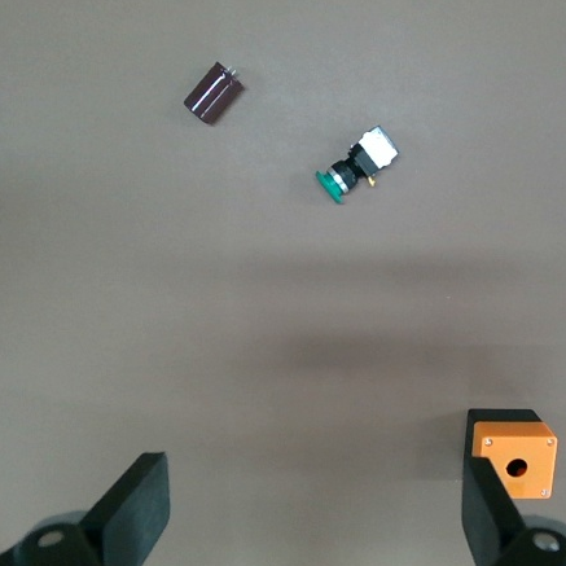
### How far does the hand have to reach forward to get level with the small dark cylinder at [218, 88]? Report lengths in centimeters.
33.1 cm

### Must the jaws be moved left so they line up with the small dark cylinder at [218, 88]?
Yes

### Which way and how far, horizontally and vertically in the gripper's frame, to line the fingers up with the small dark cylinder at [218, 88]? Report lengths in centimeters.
Left: 11.2 cm, up: 20.6 cm

